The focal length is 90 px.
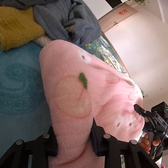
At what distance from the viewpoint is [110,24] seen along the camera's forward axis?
257.4 centimetres

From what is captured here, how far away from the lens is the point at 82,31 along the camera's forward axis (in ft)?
0.604

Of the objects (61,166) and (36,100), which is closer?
(61,166)

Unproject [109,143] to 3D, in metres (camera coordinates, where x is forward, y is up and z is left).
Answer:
(0.062, -0.048, -0.023)

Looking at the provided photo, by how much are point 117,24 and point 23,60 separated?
3.236 metres

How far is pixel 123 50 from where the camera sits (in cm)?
229.2

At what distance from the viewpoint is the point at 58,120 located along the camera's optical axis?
7.9 cm

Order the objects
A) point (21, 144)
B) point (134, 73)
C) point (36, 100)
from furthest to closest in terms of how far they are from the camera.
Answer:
point (134, 73) > point (36, 100) > point (21, 144)

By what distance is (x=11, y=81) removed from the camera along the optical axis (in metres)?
0.118

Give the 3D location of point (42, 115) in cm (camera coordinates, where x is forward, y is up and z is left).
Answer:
(13.1, -4.9, 6.7)

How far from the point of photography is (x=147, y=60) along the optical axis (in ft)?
6.087

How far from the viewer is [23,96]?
12.2 centimetres

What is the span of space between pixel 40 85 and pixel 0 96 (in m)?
0.078

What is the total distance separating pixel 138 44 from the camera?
2000mm

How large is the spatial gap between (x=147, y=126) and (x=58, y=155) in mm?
327

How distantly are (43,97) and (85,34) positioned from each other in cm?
17.8

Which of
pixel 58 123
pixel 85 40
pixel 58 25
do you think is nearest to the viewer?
pixel 58 123

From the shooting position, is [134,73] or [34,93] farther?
[134,73]

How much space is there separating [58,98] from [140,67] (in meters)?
2.403

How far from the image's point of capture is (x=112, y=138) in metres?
0.070

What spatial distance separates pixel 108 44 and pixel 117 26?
2.104 m

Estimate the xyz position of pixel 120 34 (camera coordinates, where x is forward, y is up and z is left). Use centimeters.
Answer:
(236.1, 153.4, -115.0)
